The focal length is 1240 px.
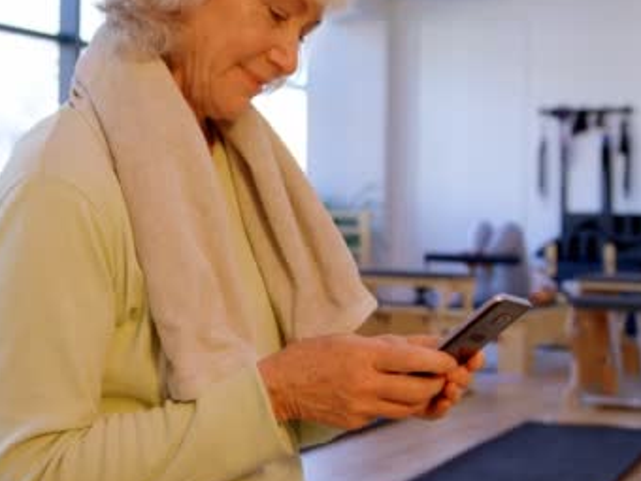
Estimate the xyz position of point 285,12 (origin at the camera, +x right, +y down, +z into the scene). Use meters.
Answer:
(-0.03, -0.20, 1.08)

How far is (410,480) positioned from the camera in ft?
12.6

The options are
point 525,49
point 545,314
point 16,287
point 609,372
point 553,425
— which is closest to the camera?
point 16,287

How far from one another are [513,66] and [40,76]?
18.2 feet

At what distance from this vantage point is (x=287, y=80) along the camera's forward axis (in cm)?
121

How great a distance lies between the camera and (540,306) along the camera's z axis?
680cm

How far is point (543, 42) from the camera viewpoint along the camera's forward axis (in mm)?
9454

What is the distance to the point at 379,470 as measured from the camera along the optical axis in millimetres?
4012

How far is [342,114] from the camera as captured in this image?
962 centimetres

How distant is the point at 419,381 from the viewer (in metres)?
1.00

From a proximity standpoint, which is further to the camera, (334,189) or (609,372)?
(334,189)

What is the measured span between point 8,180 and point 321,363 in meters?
0.28

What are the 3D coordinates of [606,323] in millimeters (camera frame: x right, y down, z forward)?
(1353, 393, 5905)

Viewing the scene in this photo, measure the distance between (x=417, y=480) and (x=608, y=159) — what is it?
575cm

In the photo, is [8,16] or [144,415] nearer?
[144,415]

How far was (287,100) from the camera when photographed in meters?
9.12

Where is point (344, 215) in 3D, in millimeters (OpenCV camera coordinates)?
(178, -185, 9367)

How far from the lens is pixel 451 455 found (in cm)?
428

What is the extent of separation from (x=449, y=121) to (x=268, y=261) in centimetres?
879

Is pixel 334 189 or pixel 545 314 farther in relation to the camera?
pixel 334 189

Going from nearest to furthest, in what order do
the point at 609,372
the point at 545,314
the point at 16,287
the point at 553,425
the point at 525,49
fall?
the point at 16,287, the point at 553,425, the point at 609,372, the point at 545,314, the point at 525,49

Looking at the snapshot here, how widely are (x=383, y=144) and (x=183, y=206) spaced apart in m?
8.53

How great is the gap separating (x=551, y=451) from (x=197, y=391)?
354cm
